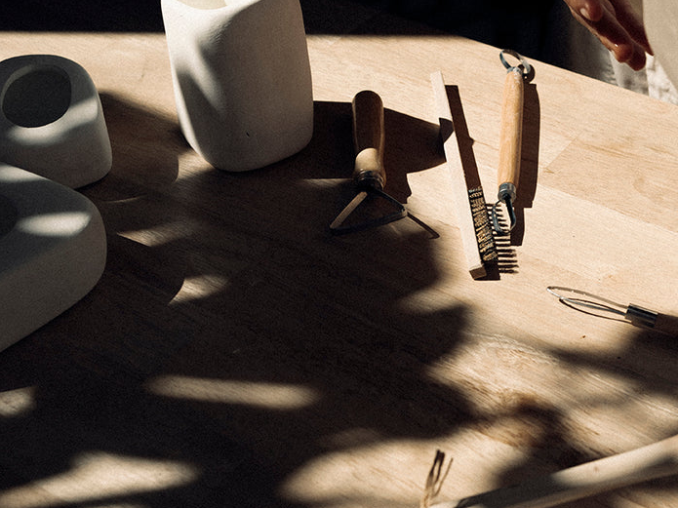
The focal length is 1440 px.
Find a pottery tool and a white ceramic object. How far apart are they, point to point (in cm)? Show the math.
Pottery tool: pixel (464, 179), depth ≈ 83.5 cm
White ceramic object: pixel (240, 68), depth ≈ 81.6 cm
Gap across the image ≈ 14.2 cm
Depth gap = 83.5 - 81.6 = 1.9 cm
Distance = sqrt(gap across the image^2 + depth gap^2) = sqrt(14.2^2 + 1.9^2) = 14.3 cm
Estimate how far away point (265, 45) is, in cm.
81.3
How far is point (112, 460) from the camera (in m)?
0.70
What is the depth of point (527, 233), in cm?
81.3
